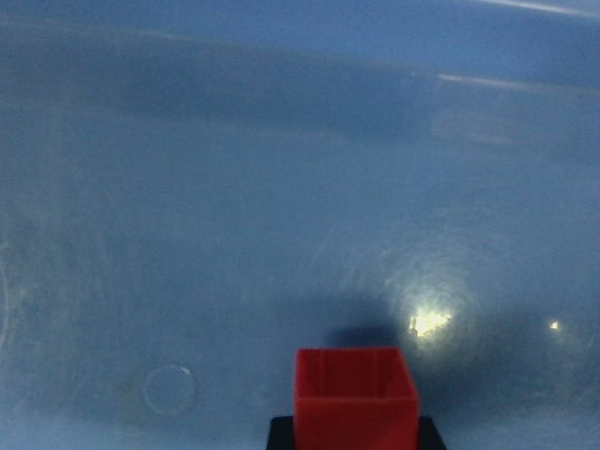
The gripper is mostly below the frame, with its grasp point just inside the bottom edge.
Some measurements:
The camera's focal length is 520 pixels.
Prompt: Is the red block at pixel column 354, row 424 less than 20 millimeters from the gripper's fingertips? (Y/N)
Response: N.

